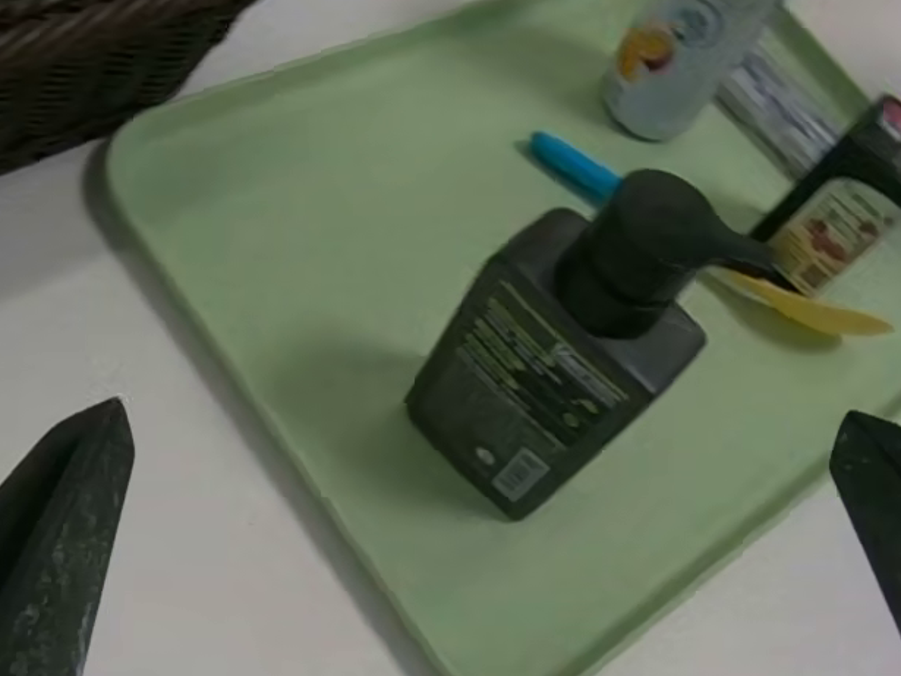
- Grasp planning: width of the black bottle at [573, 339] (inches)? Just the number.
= 2.3
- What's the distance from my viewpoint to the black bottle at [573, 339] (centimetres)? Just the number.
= 26.2
